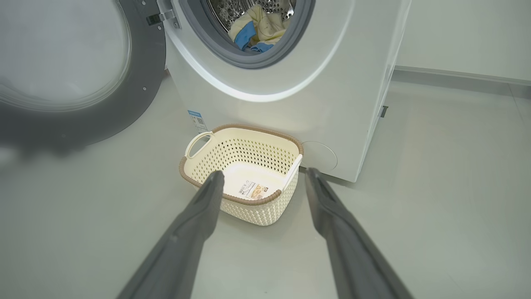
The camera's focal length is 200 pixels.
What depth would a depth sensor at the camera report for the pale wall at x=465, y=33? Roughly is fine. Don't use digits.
twenty-nine inches
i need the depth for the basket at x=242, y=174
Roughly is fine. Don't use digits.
twenty-seven inches
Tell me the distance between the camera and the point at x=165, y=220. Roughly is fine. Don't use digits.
twenty-four inches
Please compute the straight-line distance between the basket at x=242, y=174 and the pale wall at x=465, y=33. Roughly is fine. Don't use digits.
thirty-nine inches
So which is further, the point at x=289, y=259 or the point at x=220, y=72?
the point at x=220, y=72
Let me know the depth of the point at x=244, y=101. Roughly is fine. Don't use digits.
twenty-two inches
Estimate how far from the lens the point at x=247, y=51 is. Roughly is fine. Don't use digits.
twenty-one inches
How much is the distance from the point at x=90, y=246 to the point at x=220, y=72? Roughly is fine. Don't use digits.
twenty-four inches
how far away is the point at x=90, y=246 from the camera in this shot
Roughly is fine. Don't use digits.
twenty-three inches
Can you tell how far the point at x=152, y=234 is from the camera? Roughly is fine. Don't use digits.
twenty-three inches
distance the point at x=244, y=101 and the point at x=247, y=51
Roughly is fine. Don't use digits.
five inches
